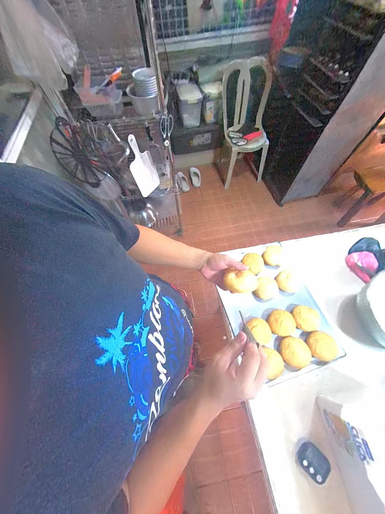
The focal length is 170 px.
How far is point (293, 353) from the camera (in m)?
0.537
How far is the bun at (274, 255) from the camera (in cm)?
69.1
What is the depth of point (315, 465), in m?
0.448
